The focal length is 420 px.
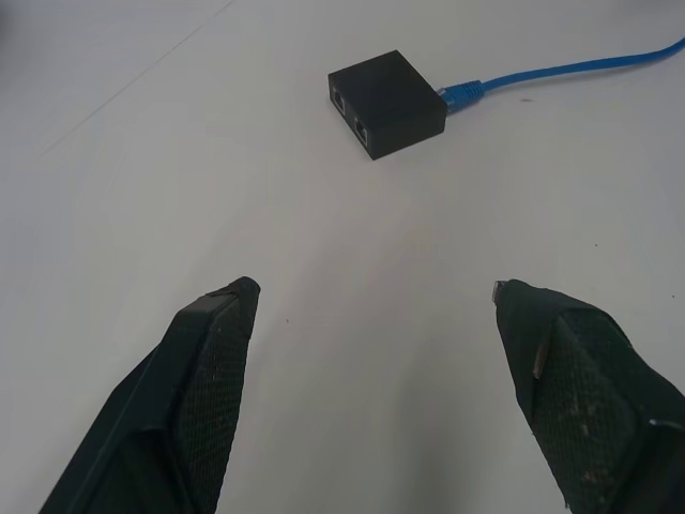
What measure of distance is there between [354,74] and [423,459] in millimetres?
187

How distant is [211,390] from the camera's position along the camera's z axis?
7.0 cm

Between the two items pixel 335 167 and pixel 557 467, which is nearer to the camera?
pixel 557 467

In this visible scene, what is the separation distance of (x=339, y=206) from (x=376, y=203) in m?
0.017

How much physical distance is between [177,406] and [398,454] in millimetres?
91

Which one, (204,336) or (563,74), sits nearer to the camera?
(204,336)

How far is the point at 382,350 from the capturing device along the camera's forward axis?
0.499 ft

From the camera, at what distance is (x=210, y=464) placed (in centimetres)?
7.0

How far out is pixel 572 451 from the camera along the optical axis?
69mm

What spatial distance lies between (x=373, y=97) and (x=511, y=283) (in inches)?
5.87

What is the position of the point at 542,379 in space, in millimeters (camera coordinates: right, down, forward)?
(37, 22, 77)

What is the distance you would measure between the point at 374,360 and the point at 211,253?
0.293 feet

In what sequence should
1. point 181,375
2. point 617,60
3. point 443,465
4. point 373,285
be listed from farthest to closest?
point 617,60, point 373,285, point 443,465, point 181,375

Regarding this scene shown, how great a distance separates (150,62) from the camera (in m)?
0.276

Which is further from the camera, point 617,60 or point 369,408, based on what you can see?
point 617,60

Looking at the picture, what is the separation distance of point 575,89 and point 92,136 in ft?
0.887

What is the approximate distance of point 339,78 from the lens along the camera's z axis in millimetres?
223

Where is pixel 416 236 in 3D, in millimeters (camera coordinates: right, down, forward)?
(33, -10, 187)

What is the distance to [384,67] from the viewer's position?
0.224 m

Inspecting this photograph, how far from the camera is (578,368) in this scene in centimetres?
6.6

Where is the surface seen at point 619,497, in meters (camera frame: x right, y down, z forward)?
(0.040, 0.034, 0.060)

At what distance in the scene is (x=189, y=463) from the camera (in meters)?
0.062

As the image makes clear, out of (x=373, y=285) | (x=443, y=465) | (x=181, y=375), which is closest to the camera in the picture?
(x=181, y=375)
